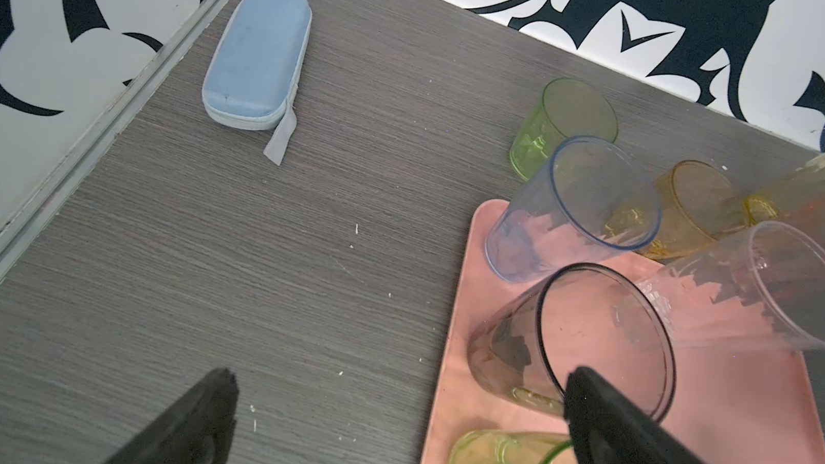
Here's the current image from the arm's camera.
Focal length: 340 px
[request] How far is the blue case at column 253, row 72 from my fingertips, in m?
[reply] approx 0.335 m
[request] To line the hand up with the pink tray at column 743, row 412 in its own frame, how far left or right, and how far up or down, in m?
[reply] You'd move 0.341 m right and 0.246 m down.
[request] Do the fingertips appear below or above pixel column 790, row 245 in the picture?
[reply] The fingertips appear below pixel column 790, row 245 in the picture.
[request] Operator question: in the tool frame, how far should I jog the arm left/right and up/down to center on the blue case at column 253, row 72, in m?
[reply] Shift 0.142 m left and 0.033 m up.
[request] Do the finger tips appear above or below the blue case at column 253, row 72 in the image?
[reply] The finger tips appear below the blue case at column 253, row 72 in the image.
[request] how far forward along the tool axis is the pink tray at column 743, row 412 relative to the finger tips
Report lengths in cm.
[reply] Estimated 14.6 cm.
